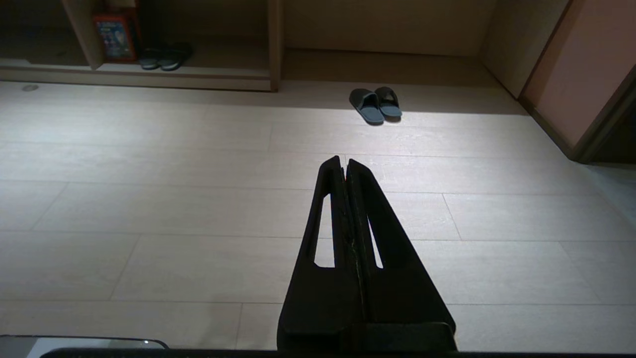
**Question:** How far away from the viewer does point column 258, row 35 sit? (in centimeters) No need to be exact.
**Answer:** 180 centimeters.

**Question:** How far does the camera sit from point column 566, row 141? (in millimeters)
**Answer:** 1275 millimeters.

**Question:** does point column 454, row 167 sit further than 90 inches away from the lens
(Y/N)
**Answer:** N.

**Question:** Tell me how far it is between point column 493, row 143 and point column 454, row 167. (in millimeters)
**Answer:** 260 millimeters.

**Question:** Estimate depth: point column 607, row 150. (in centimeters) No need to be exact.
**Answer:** 120 centimeters.

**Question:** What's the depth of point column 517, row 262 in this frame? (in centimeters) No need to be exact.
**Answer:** 89 centimeters.

